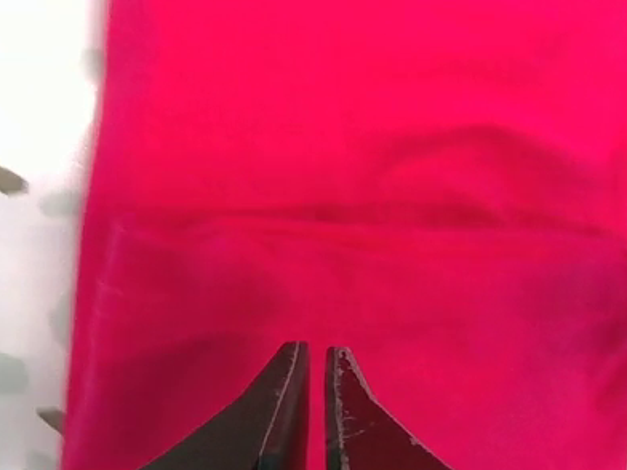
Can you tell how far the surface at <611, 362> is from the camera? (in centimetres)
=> Approximately 25.0 cm
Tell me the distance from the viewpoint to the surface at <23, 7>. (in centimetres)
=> Approximately 15.9 cm
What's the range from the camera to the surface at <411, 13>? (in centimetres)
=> Approximately 20.6 cm
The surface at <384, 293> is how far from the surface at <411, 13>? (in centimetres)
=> Approximately 9.3 cm
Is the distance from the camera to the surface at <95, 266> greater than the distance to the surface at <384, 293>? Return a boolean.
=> False
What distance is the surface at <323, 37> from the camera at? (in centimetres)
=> Approximately 19.3 cm
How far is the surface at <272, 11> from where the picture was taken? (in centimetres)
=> Approximately 18.5 cm
